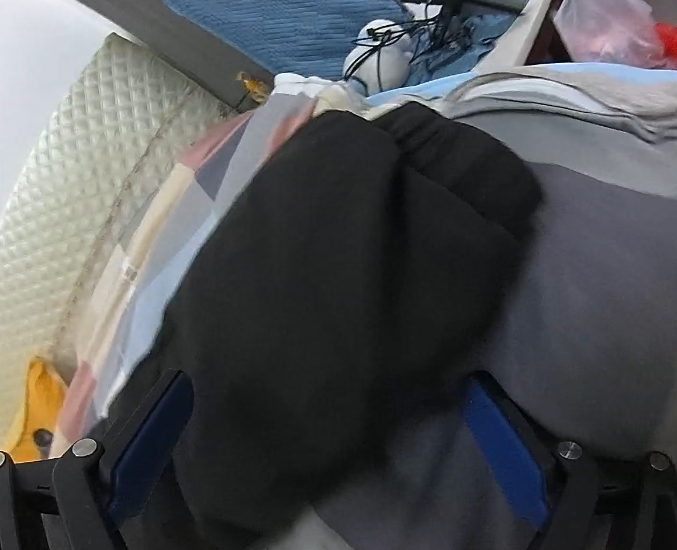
**Estimate how far from the lens the spot at (68, 192) is. (in inches) Answer in JSON.**
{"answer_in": 31.5}

**Where along the depth axis is the spot at (179, 155), counting from the camera, in inches? Answer in JSON.**
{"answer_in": 36.6}

**Is it the spot at (233, 136) or the spot at (178, 124) that's farther from the camera? Answer in JSON.**
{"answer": "spot at (178, 124)"}

**How far is it from the spot at (233, 136) over to the spot at (142, 97), in inches? Answer in JSON.**
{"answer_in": 21.3}

**What distance separates the spot at (142, 97) from the camera, in inches? Answer in JSON.**
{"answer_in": 32.7}

